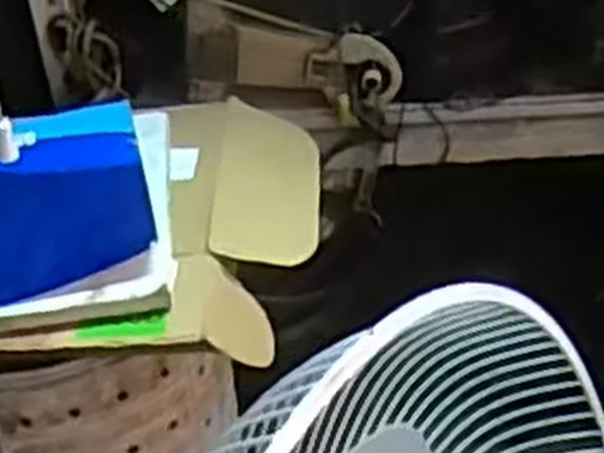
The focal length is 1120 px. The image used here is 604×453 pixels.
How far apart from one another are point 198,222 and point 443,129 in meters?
0.270

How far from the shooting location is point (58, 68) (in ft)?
2.853

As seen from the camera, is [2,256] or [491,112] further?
[491,112]

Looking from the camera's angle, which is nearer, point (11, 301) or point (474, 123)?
point (11, 301)

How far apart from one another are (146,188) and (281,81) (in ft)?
0.693

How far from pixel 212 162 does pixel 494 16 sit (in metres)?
0.299

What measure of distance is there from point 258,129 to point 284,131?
18 mm

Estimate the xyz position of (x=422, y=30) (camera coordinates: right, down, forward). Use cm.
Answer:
(9.3, -15.2, 86.4)

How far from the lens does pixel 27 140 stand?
2.561ft

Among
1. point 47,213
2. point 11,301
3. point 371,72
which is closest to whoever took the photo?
point 11,301

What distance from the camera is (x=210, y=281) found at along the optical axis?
2.130 feet

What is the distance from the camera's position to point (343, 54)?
842mm

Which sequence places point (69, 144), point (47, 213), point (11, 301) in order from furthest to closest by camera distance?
point (69, 144), point (47, 213), point (11, 301)

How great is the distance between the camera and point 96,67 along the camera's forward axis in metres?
0.850

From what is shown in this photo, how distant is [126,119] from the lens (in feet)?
2.581

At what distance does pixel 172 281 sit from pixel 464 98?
0.332 meters

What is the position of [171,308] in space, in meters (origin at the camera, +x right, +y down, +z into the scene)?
(-0.073, 0.046, 0.627)

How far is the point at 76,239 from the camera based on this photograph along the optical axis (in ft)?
2.205

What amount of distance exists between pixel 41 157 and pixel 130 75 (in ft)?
0.597

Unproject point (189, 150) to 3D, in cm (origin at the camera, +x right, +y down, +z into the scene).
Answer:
(-7.7, -5.2, 76.7)

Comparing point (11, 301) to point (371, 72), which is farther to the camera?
point (371, 72)

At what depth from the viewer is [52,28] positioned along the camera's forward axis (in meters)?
0.852

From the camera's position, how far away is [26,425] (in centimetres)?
72.5
